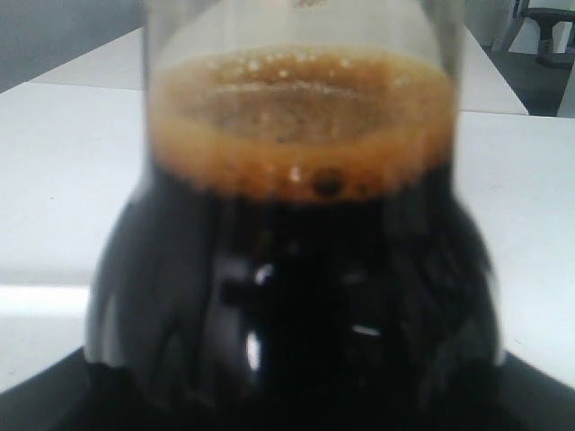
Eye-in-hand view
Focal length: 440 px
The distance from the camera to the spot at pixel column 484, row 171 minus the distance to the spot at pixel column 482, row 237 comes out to 79 millimeters.
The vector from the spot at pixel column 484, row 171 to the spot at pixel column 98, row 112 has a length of 431 millimeters.
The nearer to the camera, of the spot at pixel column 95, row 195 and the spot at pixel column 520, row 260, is the spot at pixel column 520, row 260.
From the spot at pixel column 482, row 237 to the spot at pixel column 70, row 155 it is 376 millimeters.
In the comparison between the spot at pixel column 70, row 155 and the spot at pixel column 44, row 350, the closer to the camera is the spot at pixel column 44, row 350.
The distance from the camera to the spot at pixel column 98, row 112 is 532 millimeters.
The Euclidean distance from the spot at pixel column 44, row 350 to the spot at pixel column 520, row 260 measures 289 millimeters.
